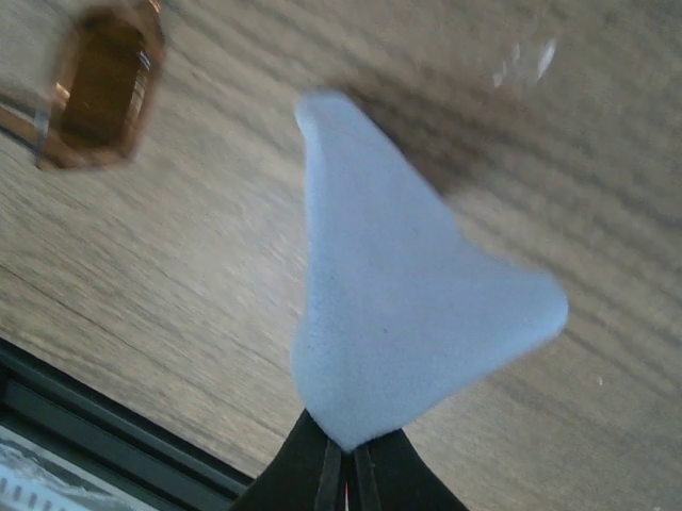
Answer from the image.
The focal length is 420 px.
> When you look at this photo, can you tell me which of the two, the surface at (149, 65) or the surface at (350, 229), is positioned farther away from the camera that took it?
Of the two, the surface at (149, 65) and the surface at (350, 229), the farther is the surface at (149, 65).
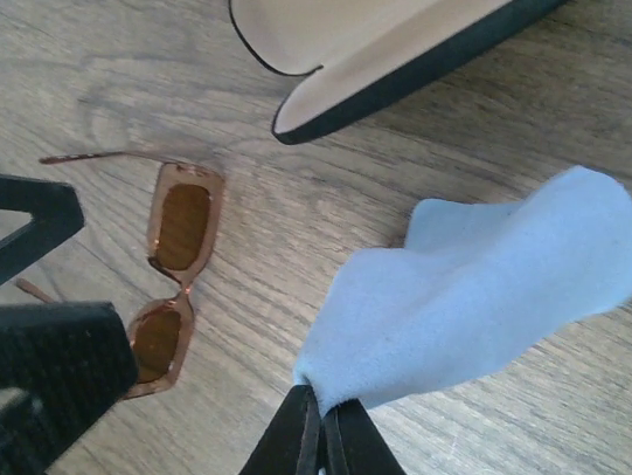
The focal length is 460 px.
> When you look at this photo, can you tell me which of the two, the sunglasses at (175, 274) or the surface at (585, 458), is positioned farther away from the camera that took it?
Of the two, the sunglasses at (175, 274) and the surface at (585, 458), the farther is the sunglasses at (175, 274).
